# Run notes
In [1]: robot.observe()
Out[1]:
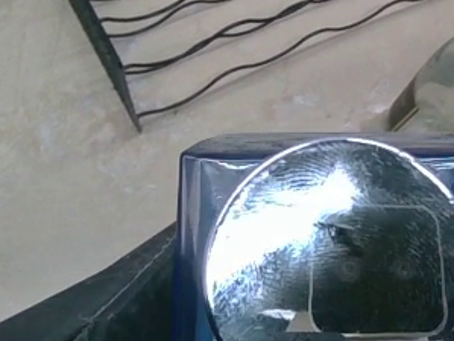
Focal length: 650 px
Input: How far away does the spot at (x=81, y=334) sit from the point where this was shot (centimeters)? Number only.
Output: 9.0
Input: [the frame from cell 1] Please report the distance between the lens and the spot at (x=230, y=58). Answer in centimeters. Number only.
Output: 62.5
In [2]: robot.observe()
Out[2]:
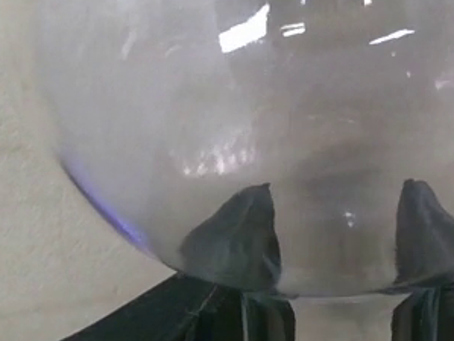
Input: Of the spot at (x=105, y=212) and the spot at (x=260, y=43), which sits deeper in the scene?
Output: spot at (x=105, y=212)
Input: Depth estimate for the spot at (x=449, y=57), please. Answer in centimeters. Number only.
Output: 15.0
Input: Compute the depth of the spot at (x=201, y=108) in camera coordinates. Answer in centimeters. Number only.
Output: 16.9
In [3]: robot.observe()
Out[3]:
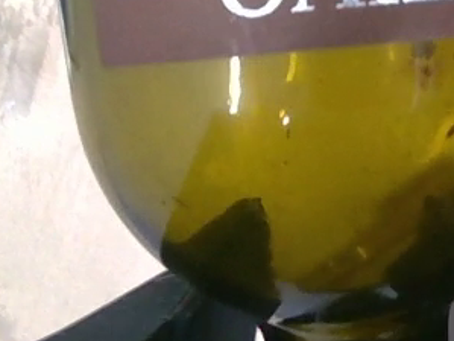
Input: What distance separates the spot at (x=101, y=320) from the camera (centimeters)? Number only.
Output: 9.5
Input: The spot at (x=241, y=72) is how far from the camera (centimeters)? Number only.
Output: 7.6
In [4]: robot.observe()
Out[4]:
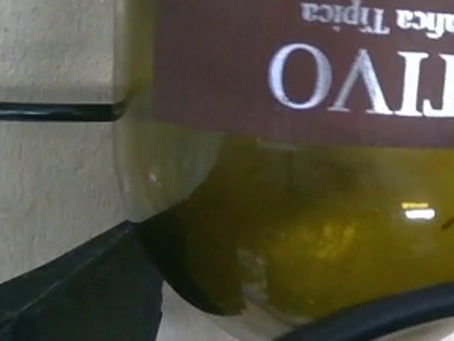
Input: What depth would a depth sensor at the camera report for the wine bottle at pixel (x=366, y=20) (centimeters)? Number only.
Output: 7.9
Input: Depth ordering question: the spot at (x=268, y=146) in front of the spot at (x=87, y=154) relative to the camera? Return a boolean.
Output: True
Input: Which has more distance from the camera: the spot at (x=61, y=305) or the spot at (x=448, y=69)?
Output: spot at (x=61, y=305)
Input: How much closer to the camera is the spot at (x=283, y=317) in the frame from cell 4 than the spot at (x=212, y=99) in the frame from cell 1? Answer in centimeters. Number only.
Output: 51.7
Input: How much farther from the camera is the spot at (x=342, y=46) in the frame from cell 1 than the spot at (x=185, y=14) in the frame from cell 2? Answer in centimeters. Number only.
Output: 47.4
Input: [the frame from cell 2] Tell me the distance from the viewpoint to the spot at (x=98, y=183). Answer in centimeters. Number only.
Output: 18.3
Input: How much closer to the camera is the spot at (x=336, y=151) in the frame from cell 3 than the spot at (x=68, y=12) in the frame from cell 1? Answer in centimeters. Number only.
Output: 55.4
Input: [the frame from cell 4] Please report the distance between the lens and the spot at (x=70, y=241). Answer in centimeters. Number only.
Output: 15.5
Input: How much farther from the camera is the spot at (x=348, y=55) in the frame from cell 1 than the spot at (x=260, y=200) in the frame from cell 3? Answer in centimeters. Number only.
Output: 55.3
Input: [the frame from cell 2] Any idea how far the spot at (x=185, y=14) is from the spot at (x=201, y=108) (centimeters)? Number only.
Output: 2.3
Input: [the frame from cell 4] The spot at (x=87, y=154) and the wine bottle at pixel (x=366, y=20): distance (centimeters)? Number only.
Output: 8.6
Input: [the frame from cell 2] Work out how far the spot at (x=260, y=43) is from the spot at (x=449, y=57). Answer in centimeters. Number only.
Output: 4.7
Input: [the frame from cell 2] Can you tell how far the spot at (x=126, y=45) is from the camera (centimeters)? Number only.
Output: 16.8
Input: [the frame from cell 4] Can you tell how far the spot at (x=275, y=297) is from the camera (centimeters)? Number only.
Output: 9.6
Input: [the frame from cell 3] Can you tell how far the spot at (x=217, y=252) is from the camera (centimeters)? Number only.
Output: 8.8
